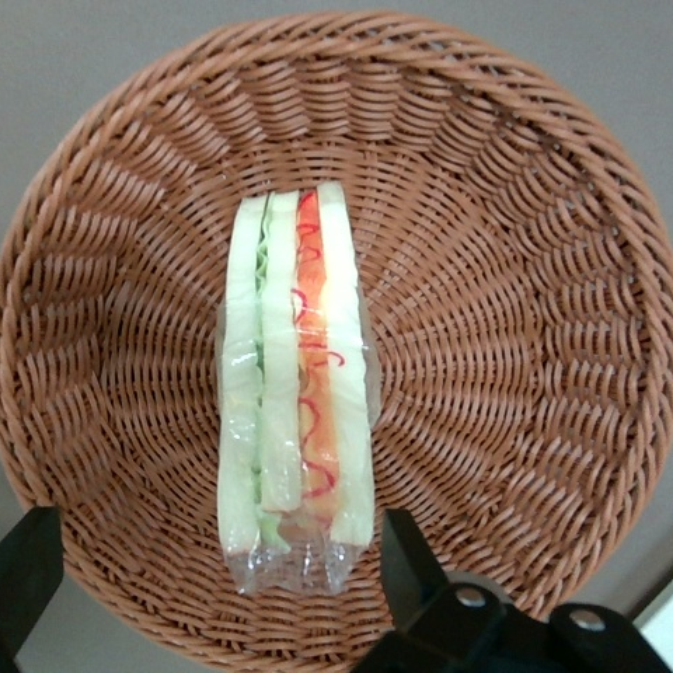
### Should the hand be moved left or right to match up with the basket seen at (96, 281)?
Left

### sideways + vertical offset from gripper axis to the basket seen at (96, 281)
Left by 6.8 centimetres and up by 6.5 centimetres

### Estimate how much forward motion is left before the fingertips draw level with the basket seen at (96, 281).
10.7 centimetres

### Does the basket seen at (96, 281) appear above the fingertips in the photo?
Yes

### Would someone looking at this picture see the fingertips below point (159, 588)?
No

